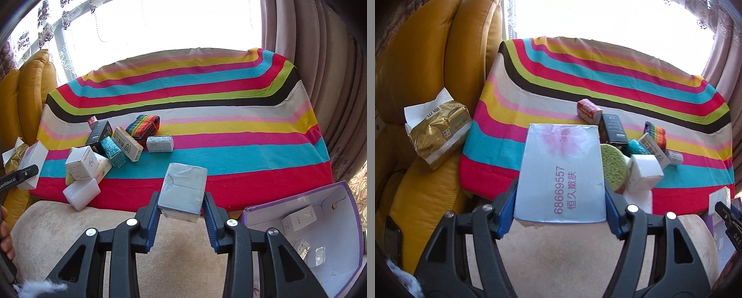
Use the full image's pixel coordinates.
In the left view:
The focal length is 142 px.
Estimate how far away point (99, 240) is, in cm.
6.2
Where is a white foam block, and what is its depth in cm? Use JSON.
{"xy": [81, 191], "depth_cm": 17.6}
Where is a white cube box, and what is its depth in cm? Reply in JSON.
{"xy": [81, 164], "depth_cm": 17.5}
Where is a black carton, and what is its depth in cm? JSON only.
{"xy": [98, 135], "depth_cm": 26.8}
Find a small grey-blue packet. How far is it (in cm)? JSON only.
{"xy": [183, 190], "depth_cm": 10.6}
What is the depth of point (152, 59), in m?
0.495
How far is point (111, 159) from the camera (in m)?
0.230
